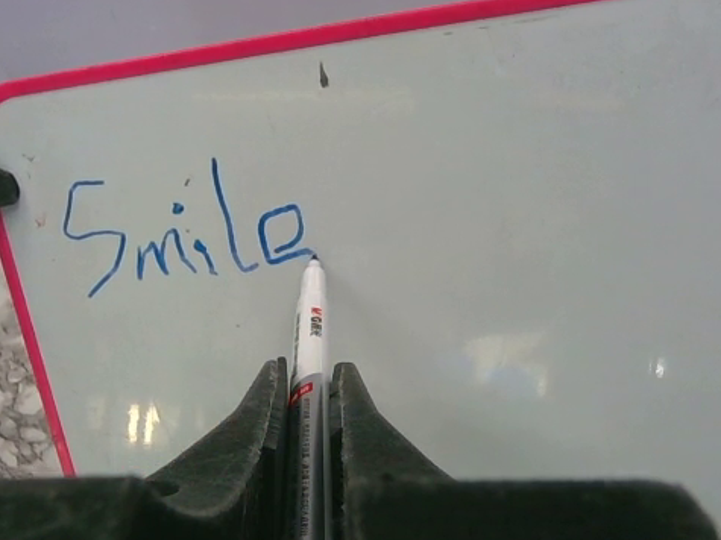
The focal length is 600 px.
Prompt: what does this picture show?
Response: a gripper is holding a white marker against a whiteboard with a pinkish-red frame, where the word "smile" is written in blue.

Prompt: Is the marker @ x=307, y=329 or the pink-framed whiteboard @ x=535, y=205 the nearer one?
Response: the marker

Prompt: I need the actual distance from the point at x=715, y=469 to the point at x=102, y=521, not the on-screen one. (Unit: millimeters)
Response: roughly 216 mm

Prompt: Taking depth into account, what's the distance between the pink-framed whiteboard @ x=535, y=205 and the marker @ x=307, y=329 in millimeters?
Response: roughly 82 mm

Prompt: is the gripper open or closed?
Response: it's closed around the thing it's holding.

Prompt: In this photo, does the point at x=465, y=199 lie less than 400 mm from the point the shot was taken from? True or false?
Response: true

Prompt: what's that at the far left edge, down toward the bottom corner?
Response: it looks like a patch of pale, gravel-like stones.

